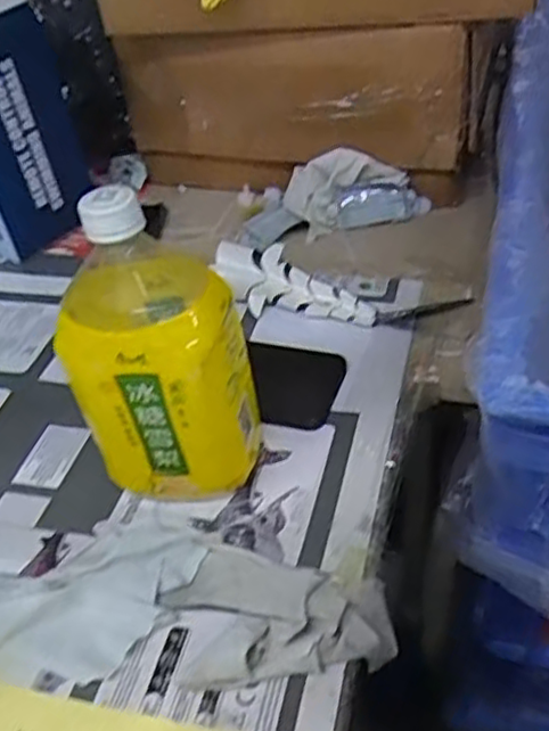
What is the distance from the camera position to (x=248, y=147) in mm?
776

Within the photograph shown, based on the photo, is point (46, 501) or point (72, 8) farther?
point (72, 8)

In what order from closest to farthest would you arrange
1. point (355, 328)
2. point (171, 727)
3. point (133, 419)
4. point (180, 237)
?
point (171, 727), point (133, 419), point (355, 328), point (180, 237)

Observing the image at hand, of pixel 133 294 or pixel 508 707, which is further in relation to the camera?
pixel 508 707

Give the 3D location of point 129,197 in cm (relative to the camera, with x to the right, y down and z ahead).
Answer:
(-7.4, -8.6, 39.1)

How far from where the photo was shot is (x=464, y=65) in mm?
660

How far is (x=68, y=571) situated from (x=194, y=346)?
149mm

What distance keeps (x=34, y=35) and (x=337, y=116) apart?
0.275 metres

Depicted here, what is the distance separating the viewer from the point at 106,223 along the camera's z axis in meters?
0.389

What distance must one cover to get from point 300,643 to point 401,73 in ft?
1.603

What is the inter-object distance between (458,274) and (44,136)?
0.402 m

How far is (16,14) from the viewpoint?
2.149 feet

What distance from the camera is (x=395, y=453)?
51.1cm

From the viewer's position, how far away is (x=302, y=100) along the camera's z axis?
713mm

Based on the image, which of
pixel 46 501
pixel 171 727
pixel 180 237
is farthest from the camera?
pixel 180 237

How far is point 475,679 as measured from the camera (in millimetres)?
661

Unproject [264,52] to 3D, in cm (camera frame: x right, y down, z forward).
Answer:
(-0.8, -28.4, 69.2)

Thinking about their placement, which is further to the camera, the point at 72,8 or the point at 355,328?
the point at 72,8

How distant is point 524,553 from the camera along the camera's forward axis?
0.468 m

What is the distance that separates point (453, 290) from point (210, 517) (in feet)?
1.028

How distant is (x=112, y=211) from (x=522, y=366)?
0.238 meters

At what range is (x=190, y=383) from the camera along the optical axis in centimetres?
41.6

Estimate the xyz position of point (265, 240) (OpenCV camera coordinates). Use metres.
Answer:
(-0.008, -0.118, 0.718)
